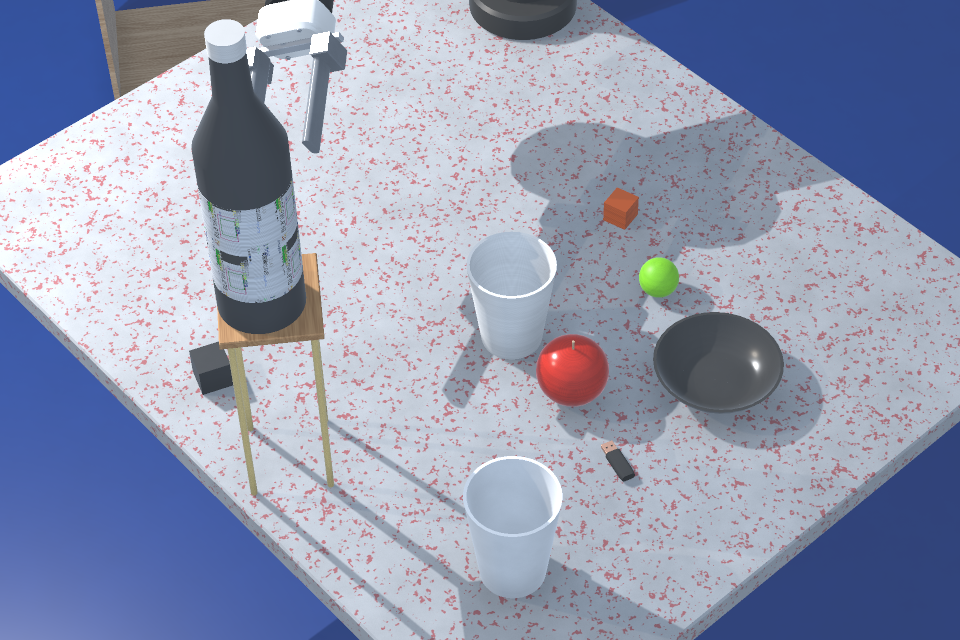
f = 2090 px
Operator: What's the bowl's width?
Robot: It's about 0.12 m across.
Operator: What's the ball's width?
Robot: It's about 0.04 m across.
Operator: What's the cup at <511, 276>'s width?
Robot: It's about 0.08 m across.
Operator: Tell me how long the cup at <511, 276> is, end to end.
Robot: Probably 0.12 m.
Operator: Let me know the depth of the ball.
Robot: I'd say 2.05 m.
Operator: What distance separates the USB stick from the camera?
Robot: Estimated at 1.93 m.
